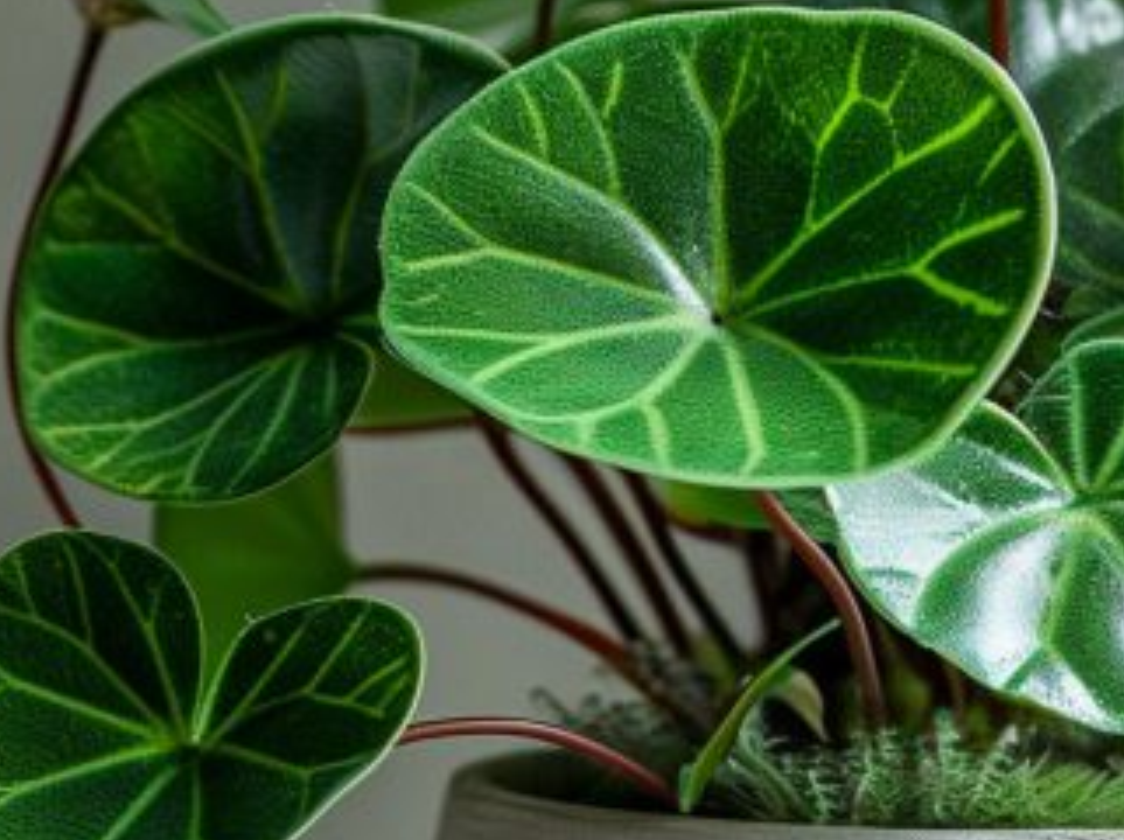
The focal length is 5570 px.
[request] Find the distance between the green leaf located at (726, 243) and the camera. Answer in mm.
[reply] 649 millimeters.
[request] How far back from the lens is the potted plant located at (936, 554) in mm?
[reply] 648 millimeters.
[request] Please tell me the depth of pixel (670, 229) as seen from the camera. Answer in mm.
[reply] 649 millimeters.
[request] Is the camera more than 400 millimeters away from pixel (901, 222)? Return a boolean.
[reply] True
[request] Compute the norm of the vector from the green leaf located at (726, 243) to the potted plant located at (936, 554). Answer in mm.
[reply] 44 millimeters.
